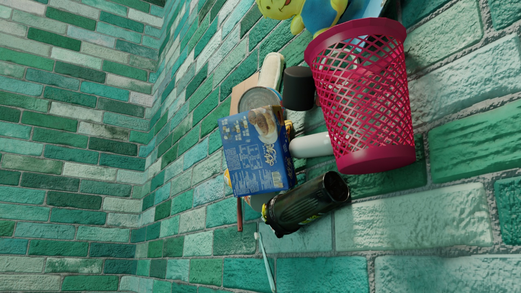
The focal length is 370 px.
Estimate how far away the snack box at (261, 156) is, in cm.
92.6
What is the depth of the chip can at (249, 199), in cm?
109.3
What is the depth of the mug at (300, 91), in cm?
91.9
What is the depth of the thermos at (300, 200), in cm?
82.5
